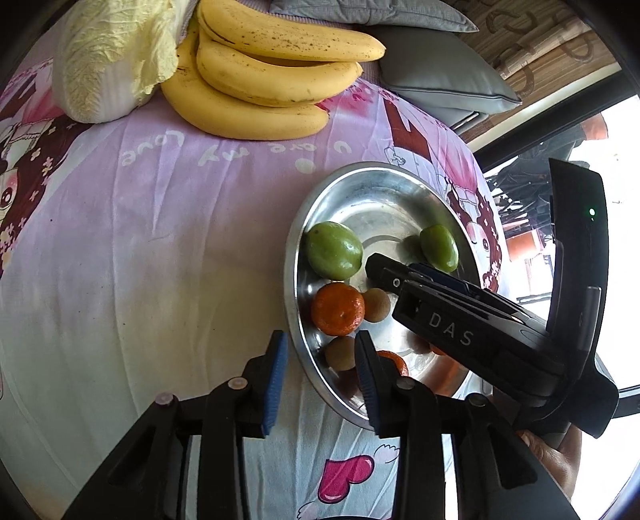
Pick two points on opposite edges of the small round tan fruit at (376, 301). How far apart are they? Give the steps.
Actual size ≈ 2.7 cm
Opposite edges: (376, 288), (378, 322)
Size in pixels = √((378 - 376)² + (322 - 288)²) = 34 px
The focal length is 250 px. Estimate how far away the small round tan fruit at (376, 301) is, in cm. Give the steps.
Depth = focal length · actual size / size in pixels = 250 · 2.7 / 34 = 19.9 cm
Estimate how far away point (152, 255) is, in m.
0.14
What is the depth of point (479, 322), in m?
0.08
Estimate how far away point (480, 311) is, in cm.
9.7
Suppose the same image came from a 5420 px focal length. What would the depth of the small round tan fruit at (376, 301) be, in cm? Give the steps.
Depth = focal length · actual size / size in pixels = 5420 · 2.7 / 34 = 430.4 cm
